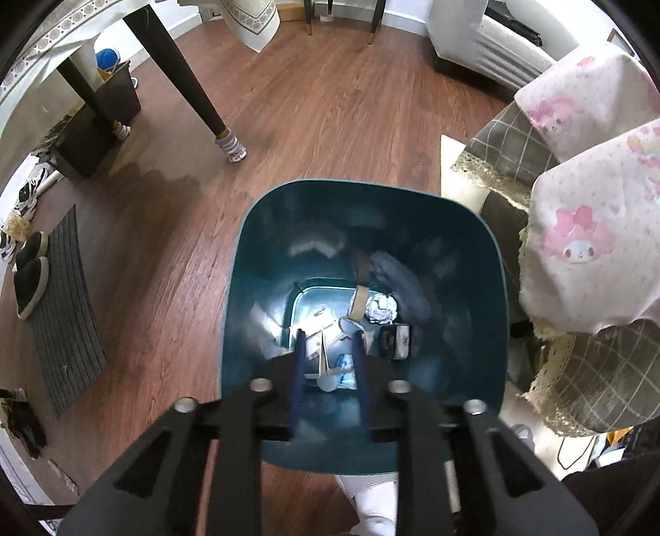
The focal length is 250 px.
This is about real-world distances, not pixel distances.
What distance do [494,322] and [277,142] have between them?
0.596m

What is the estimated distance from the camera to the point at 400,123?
61.3 centimetres

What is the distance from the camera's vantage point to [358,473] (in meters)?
0.134

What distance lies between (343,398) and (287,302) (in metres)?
0.195

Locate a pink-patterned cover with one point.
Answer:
(586, 231)

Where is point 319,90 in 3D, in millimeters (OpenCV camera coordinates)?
(-28, -571, 642)

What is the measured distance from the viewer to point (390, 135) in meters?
0.594

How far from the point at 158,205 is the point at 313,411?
1.874 ft

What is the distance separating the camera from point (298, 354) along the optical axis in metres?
0.103

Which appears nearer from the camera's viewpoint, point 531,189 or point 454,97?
point 531,189

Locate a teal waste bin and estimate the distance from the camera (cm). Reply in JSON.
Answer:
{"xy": [362, 198], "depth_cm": 21.4}

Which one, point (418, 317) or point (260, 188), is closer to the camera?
point (418, 317)

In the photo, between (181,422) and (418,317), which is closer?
(181,422)

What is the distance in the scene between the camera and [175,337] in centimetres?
42.3

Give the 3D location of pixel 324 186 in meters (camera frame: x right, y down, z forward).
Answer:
(-0.004, -0.072, 0.201)

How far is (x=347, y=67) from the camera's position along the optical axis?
2.305ft

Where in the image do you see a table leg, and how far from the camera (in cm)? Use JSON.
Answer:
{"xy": [193, 82], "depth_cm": 30.5}

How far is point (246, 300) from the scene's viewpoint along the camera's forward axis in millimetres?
209

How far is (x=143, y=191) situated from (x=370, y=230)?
613mm

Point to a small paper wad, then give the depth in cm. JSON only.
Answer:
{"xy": [380, 309], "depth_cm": 42.5}

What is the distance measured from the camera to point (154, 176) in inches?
20.72

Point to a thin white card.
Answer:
(322,355)
